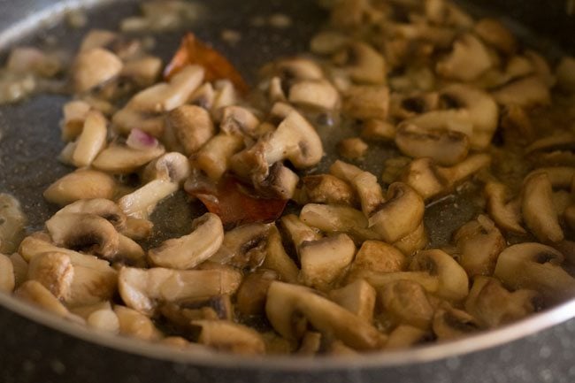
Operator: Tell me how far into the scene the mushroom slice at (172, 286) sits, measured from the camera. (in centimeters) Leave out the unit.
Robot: 37.0
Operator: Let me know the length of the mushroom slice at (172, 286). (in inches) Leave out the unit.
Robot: 1.4
